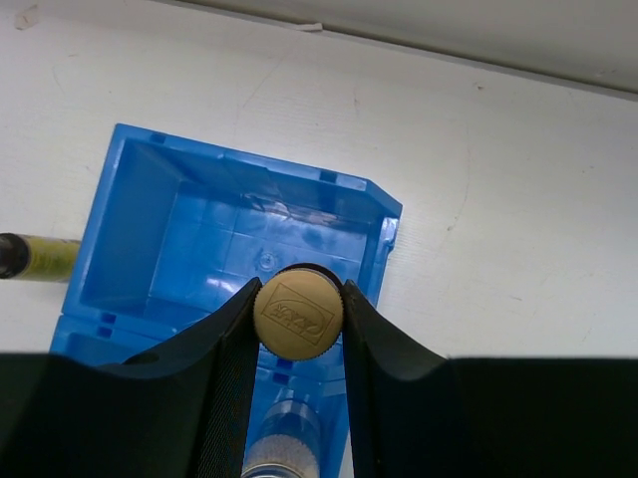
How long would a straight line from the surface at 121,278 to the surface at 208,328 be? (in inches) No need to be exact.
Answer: 11 inches
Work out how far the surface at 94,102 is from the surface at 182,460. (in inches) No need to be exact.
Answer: 18 inches
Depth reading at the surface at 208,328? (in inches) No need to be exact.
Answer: 4 inches
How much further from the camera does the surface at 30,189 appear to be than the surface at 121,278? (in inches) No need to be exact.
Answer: 3 inches
